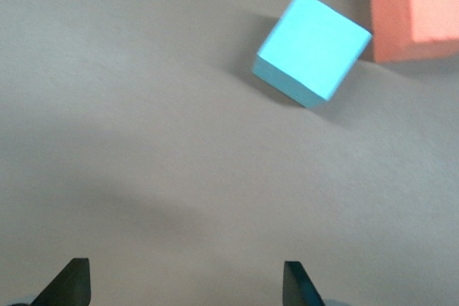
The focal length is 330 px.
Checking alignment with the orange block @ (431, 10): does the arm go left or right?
right
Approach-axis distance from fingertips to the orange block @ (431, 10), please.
0.085 m
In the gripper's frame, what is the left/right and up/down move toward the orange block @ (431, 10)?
right 0.171 m / up 0.158 m
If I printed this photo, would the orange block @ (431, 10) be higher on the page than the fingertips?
yes
